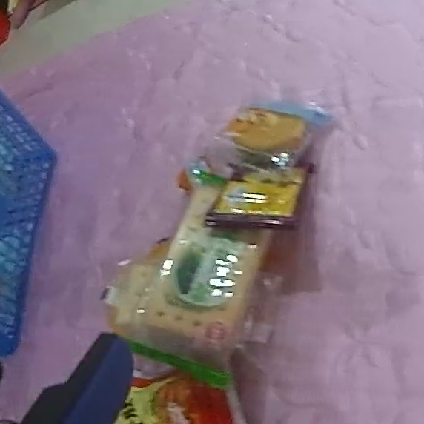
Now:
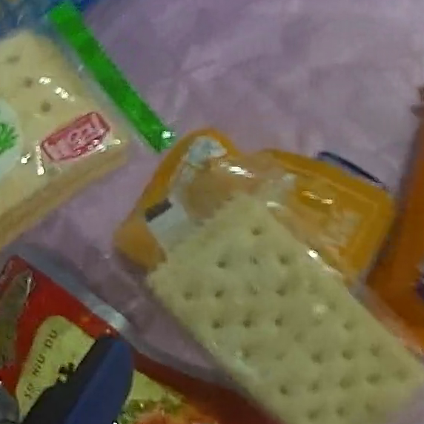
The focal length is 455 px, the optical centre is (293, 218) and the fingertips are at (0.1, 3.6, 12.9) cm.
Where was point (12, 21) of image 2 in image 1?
[2, 298]
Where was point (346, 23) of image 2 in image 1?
[140, 180]
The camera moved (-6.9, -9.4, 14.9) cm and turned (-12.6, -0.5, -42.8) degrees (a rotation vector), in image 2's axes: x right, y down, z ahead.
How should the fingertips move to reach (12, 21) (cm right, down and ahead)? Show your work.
Match in image 1: (2, 298)
Lens distortion: too large to triangulate
Depth ≈ 17.7 cm
Right of the camera ≈ -13.8 cm
Down from the camera ≈ -9.7 cm
From the fingertips = (right, down, depth) - fingertips = (-13.8, -9.7, 17.7) - (0.1, 3.6, 12.9) = (-13.9, -13.3, 4.8) cm
Would the fingertips close on that exact spot? no
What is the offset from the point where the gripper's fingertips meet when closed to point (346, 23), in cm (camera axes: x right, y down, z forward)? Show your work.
Match in image 1: (140, 180)
Lens distortion: too large to triangulate
Depth ≈ 21.0 cm
Right of the camera ≈ 2.7 cm
Down from the camera ≈ -9.7 cm
From the fingertips = (right, down, depth) - fingertips = (2.7, -9.7, 21.0) - (0.1, 3.6, 12.9) = (2.6, -13.3, 8.1) cm
Would the fingertips close on that exact spot? no
